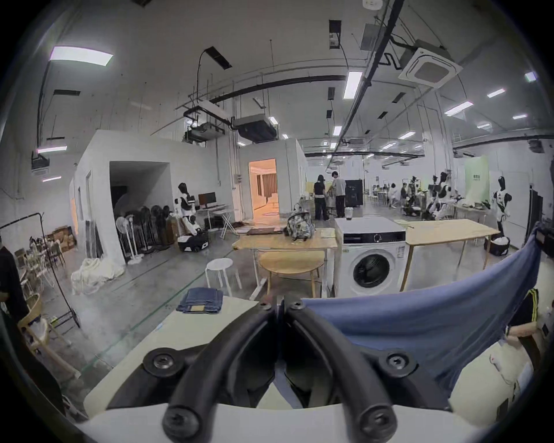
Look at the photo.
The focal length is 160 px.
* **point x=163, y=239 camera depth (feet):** 13
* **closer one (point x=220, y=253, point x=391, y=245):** point x=391, y=245
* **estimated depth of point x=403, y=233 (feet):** 4
